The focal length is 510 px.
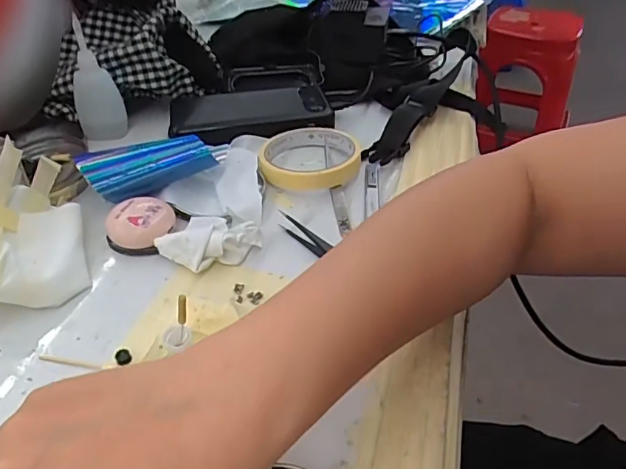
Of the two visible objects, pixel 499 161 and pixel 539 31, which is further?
pixel 539 31

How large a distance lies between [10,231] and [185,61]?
0.278m

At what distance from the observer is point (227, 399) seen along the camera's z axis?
0.566ft

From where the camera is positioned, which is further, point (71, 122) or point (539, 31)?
point (539, 31)

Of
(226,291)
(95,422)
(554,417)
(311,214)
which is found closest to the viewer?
(95,422)

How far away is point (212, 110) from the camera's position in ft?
1.608

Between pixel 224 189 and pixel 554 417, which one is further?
pixel 554 417

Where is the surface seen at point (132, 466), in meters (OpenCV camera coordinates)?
(-0.055, 0.071, 0.154)

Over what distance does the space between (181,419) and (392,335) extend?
10.4cm

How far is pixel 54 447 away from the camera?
0.153m

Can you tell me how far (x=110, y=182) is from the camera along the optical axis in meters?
0.389

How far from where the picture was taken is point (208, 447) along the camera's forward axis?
164 millimetres

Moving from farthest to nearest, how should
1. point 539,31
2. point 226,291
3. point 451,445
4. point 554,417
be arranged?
point 539,31, point 554,417, point 226,291, point 451,445

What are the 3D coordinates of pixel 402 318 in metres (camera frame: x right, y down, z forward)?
(0.042, 0.039, 0.239)

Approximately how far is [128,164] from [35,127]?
19.0cm

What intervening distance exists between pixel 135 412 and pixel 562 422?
3.946 feet

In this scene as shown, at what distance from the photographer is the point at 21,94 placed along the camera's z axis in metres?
0.497

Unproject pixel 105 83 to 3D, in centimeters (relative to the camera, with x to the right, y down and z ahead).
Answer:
(-19.7, -14.3, 47.3)

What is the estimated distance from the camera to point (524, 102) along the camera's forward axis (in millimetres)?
2105

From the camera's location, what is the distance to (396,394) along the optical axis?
28.1 centimetres

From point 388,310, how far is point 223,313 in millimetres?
97

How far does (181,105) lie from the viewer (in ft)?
1.618

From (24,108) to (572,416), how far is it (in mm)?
1204
